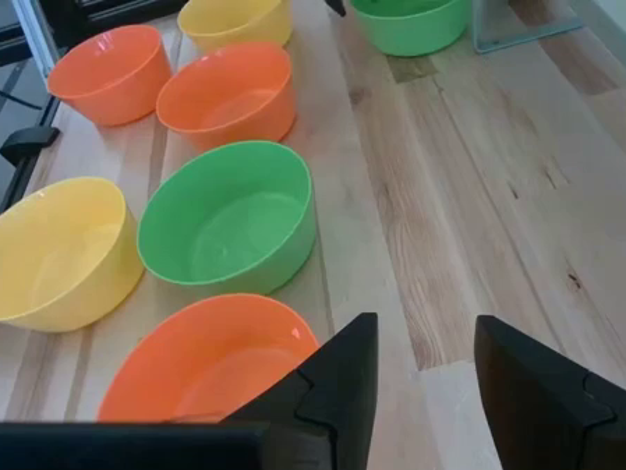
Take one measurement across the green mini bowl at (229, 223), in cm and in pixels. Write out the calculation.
Actual size ≈ 11.8 cm
Edge pixels: (142, 217), (314, 217)
Size in pixels = 314 − 142 = 172 px
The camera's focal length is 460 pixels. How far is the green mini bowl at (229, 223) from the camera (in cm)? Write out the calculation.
Distance = focal length × actual size ÷ size in pixels = 460 × 11.8 ÷ 172 = 31.6 cm
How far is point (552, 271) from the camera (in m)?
0.271
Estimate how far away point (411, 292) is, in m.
0.283
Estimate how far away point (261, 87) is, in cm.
42.9
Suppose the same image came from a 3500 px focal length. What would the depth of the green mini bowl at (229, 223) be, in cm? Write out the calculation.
Distance = focal length × actual size ÷ size in pixels = 3500 × 11.8 ÷ 172 = 240.1 cm
